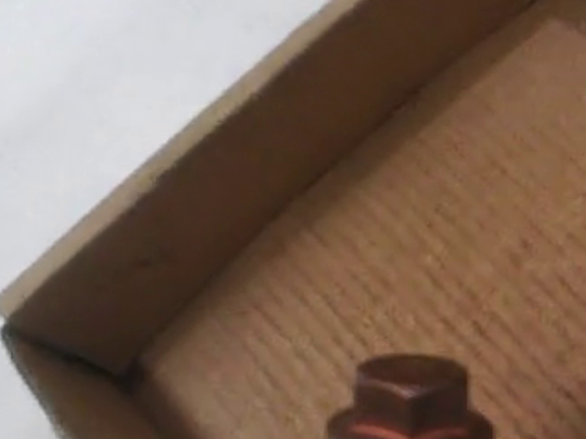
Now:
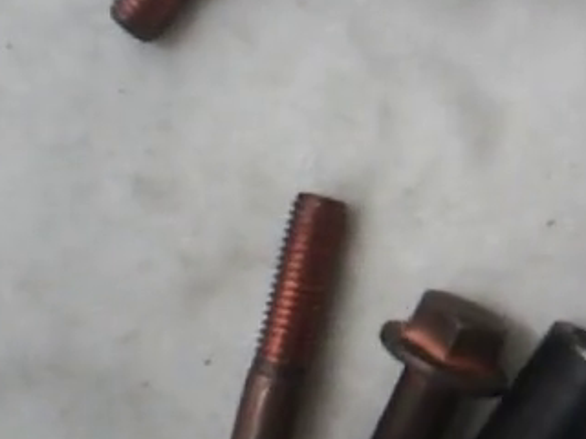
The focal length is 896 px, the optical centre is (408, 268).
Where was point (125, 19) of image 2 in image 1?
out of view
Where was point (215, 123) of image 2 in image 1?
out of view
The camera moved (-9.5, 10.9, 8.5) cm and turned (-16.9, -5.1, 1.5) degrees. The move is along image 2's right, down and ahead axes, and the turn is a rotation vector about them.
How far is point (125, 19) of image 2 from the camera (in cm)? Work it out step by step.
Match in image 1: out of view, so can't triangulate
Depth ≈ 15.1 cm
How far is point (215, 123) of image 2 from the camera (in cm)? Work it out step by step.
Match in image 1: out of view, so can't triangulate
Depth ≈ 15.4 cm
